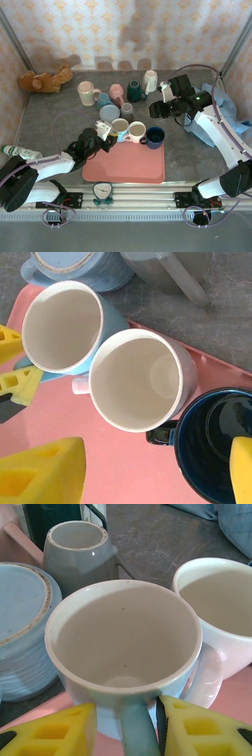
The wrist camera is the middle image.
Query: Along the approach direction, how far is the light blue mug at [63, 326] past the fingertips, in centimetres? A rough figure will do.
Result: 20 centimetres
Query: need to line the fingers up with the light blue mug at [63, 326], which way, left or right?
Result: left
